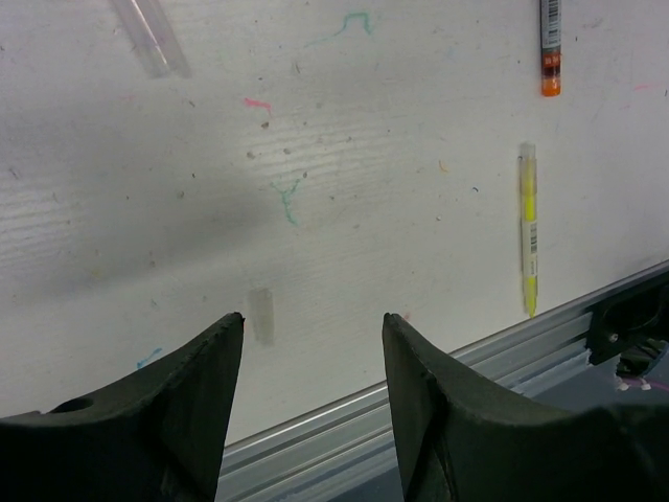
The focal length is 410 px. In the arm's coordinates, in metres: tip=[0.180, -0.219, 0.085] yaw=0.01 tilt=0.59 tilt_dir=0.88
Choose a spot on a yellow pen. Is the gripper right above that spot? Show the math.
Yellow pen: pixel (528, 161)
Spot straight below the gripper: (264, 246)
Offset right in the picture ≈ 0.176 m
Offset up in the picture ≈ 0.034 m
Picture right, in the arm's axes = (cos(yaw), sin(yaw)) = (cos(0.01), sin(0.01)) = (1.000, 0.010)
Picture up, in the arm's axes = (-sin(yaw), cos(yaw)) = (-0.010, 1.000)
Move = offset right * picture right + offset up * picture up = 0.176 * (1.000, 0.010) + 0.034 * (-0.010, 1.000) = (0.176, 0.036) m
New position = tip + move = (0.180, -0.219) + (0.176, 0.036) = (0.356, -0.183) m
Length of the move = sqrt(0.176^2 + 0.036^2) = 0.180 m
Lined up (within 0.02 m)? 0.180 >= 0.02, so no
